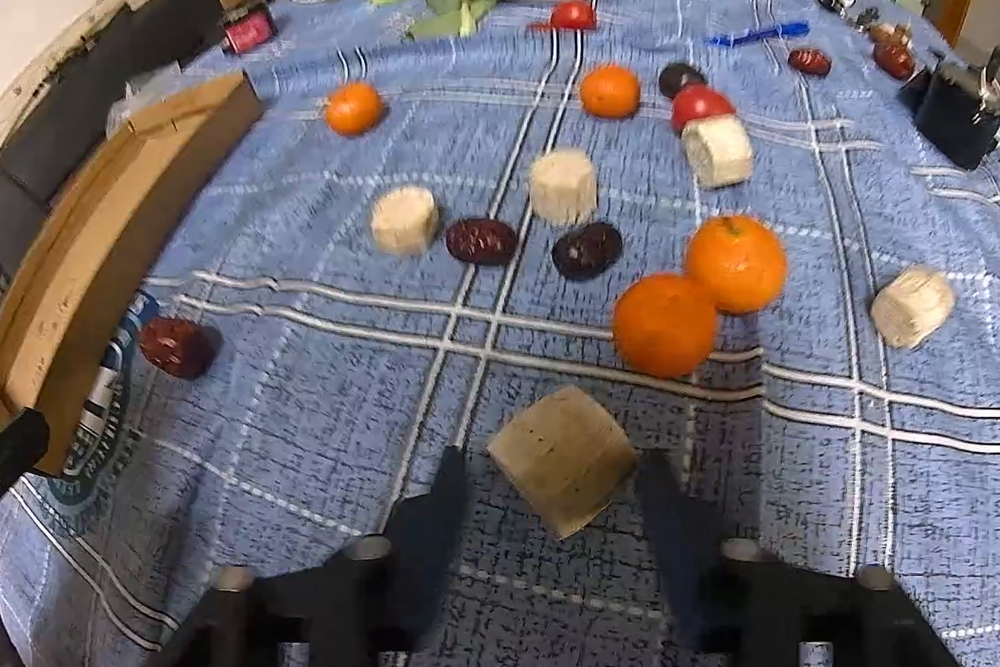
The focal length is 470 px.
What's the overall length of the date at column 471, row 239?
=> about 2.8 cm
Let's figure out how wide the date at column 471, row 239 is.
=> about 1.8 cm
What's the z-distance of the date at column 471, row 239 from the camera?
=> about 17.0 cm
